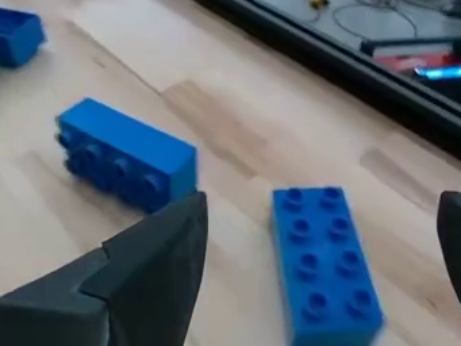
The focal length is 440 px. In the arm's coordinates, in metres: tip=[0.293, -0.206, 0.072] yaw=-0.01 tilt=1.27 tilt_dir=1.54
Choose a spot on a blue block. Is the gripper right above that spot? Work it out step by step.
Blue block: pixel (334, 316)
Where the gripper would land: (292, 344)
Error right in the picture: about 0.014 m
Error up in the picture: about 0.007 m
Picture right, in the arm's axes = (cos(yaw), sin(yaw)) = (cos(-0.01), sin(-0.01)) = (1.000, -0.010)
Picture up, in the arm's axes = (-sin(yaw), cos(yaw)) = (0.010, 1.000)
Move = error right * picture right + error up * picture up = 0.014 * (1.000, -0.010) + 0.007 * (0.010, 1.000) = (0.014, 0.007) m
Target = tip + move = (0.293, -0.206) + (0.014, 0.007) = (0.307, -0.199) m
Distance to move = sqrt(0.014^2 + 0.007^2) = 0.016 m
Lined up (within 0.02 m)? 0.016 < 0.02, so yes
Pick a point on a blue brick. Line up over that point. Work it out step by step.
Blue brick: pixel (133, 161)
Where the gripper would land: (292, 344)
Error right in the picture: about -0.069 m
Error up in the picture: about 0.064 m
Picture right, in the arm's axes = (cos(yaw), sin(yaw)) = (cos(-0.01), sin(-0.01)) = (1.000, -0.010)
Picture up, in the arm's axes = (-sin(yaw), cos(yaw)) = (0.010, 1.000)
Move = error right * picture right + error up * picture up = -0.069 * (1.000, -0.010) + 0.064 * (0.010, 1.000) = (-0.068, 0.065) m
Target = tip + move = (0.293, -0.206) + (-0.068, 0.065) = (0.225, -0.141) m
Distance to move = sqrt((-0.068)^2 + 0.065^2) = 0.094 m
Lined up already (within 0.02 m)? 0.094 >= 0.02, so no
